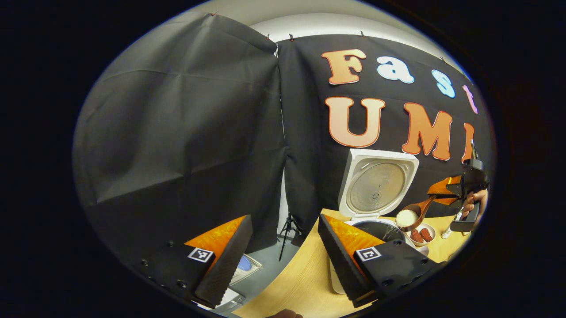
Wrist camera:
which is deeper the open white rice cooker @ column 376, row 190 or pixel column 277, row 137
pixel column 277, row 137
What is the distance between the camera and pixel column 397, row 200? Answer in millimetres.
~334 millimetres
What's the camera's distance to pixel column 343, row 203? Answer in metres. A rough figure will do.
~0.38 metres
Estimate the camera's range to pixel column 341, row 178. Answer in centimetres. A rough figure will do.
~81 centimetres
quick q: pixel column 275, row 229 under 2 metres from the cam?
yes
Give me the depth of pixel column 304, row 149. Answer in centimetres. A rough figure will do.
~92 centimetres
